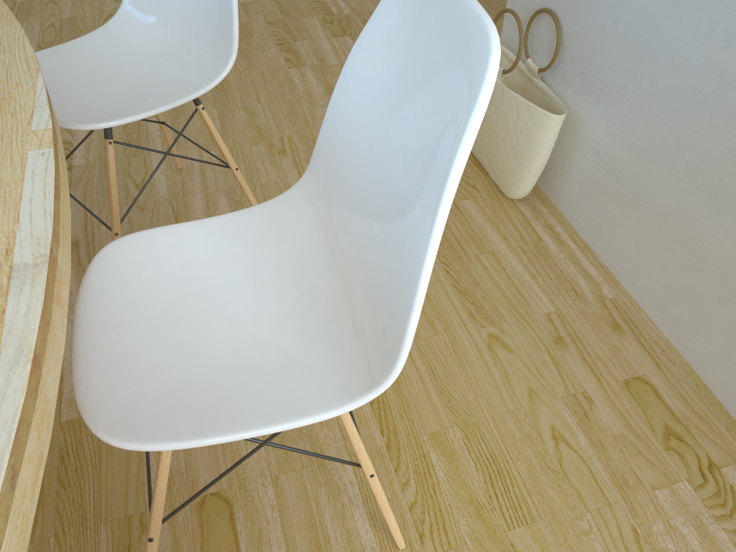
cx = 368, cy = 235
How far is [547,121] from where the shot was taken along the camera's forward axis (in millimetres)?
1617

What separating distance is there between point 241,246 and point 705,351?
3.36 feet

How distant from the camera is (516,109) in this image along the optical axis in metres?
1.69

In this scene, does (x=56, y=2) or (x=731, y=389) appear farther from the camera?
(x=56, y=2)

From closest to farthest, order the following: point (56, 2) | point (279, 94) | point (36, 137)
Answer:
point (36, 137) → point (279, 94) → point (56, 2)

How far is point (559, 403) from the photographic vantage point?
4.40 feet

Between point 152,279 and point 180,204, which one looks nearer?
point 152,279

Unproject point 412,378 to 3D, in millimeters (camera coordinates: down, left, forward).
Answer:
(309, -96, 1379)

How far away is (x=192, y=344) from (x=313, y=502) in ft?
1.56

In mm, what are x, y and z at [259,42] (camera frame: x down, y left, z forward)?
(-783, 439, 2580)

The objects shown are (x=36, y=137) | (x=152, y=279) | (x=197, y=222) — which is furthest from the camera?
(x=197, y=222)

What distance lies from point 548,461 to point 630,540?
7.4 inches

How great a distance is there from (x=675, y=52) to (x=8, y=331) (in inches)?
50.8

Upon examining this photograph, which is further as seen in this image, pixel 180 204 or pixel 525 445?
pixel 180 204

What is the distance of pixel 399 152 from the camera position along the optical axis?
0.81 m

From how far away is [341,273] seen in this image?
93 cm

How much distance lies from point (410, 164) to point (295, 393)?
0.32 metres

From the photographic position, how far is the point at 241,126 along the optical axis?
2.11m

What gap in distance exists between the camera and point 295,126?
2117 mm

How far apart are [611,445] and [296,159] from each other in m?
1.19

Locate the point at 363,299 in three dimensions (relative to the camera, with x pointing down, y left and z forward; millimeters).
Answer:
(87, 6, 872)

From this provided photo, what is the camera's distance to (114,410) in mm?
761

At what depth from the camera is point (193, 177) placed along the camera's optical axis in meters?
1.89
